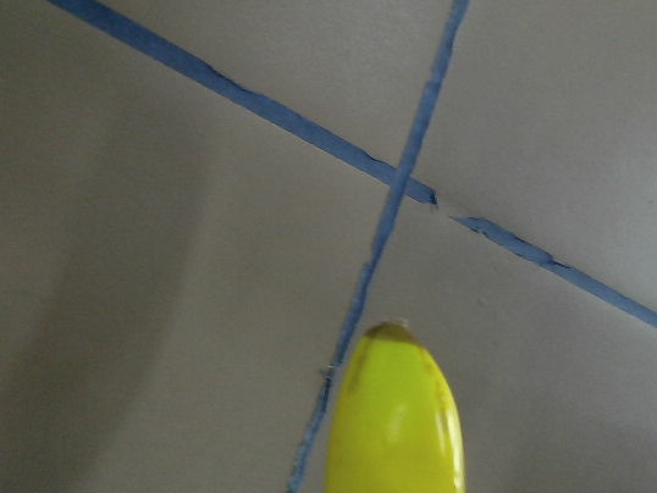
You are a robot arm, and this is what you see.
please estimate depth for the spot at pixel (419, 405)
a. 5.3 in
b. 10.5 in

a.

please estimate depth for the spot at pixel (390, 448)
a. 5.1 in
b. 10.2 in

a.

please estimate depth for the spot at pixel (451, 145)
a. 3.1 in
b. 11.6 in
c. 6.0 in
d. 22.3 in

b.

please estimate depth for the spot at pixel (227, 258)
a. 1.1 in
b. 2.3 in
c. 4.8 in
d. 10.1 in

d.

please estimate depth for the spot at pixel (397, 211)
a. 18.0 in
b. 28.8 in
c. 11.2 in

c.

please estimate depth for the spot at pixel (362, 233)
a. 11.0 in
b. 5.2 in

a.

